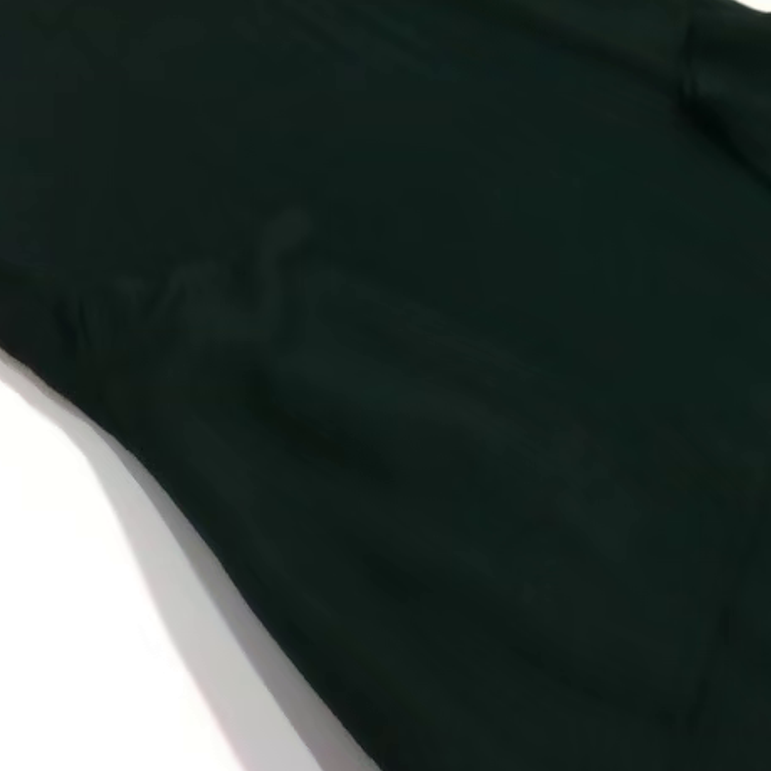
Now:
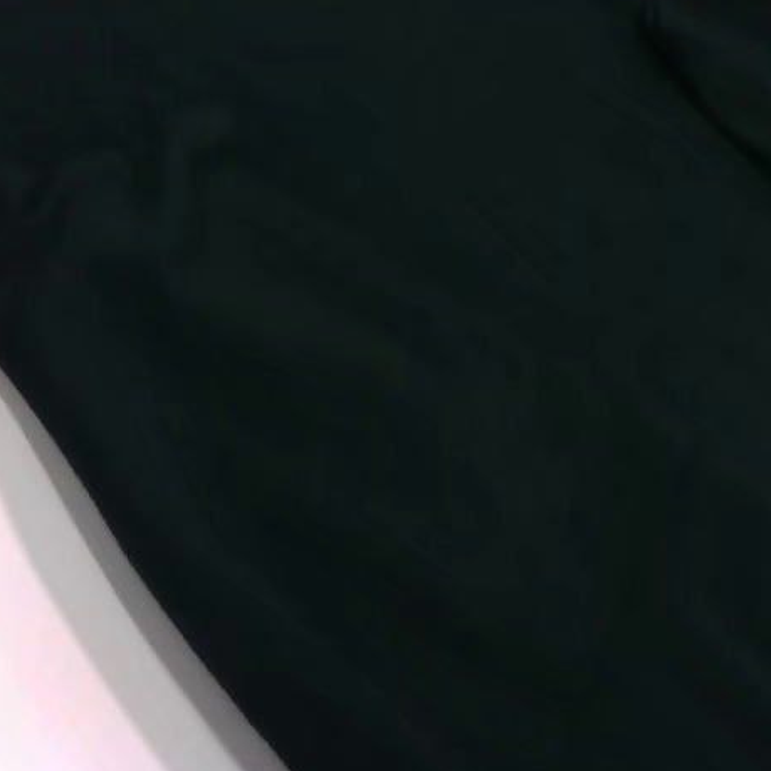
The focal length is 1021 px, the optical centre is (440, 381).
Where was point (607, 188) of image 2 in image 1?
[662, 248]
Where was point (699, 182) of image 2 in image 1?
[751, 234]
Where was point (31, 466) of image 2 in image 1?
[163, 535]
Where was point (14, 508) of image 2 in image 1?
[152, 573]
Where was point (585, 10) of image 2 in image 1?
[625, 89]
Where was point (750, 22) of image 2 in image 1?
out of view
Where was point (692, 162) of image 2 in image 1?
[743, 216]
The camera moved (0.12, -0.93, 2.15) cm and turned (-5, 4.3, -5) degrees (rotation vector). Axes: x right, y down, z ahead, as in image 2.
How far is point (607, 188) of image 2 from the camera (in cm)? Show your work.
In image 1: (662, 248)
Lens distortion: small
With the camera's turn undone = (662, 248) rotated by (5, -4.3, 5) degrees = (600, 175)
Parallax in y = 175 - 188 = -13 px
Pixels from centre = 175 - 381 = -206 px
Depth = (focal length * move down - pixels from centre * move ahead) / parallax = (1021 * (-0.93) - (-206) * 2.15) / (-13) = (-949.53 - (-442.9)) / (-13) = -506.63 / (-13) = 39.0 cm
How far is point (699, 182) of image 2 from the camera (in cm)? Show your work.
In image 1: (751, 234)
Lens distortion: small
With the camera's turn undone = (751, 234) rotated by (5, -4.3, 5) degrees = (688, 170)
Parallax in y = 170 - 182 = -12 px
Pixels from centre = 170 - 381 = -211 px
Depth = (focal length * move down - pixels from centre * move ahead) / parallax = (1021 * (-0.93) - (-211) * 2.15) / (-12) = (-949.53 - (-453.65)) / (-12) = -495.88 / (-12) = 41.3 cm
